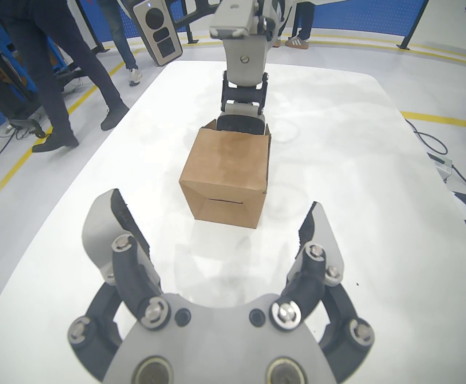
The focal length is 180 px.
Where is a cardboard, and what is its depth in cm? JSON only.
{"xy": [224, 180], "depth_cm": 16.1}
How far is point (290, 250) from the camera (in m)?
0.20
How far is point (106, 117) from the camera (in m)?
1.41
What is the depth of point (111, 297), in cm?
7.7
